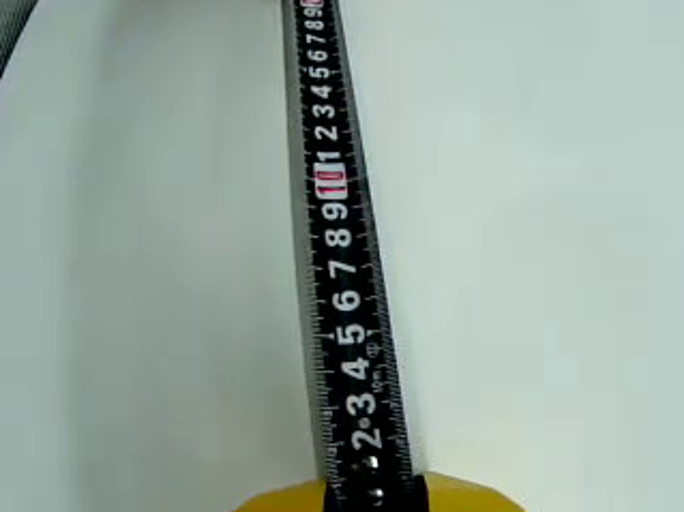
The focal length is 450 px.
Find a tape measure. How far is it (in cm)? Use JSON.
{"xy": [352, 354], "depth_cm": 12.7}
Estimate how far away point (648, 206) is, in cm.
15.2
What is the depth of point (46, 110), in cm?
17.2
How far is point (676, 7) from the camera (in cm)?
19.4
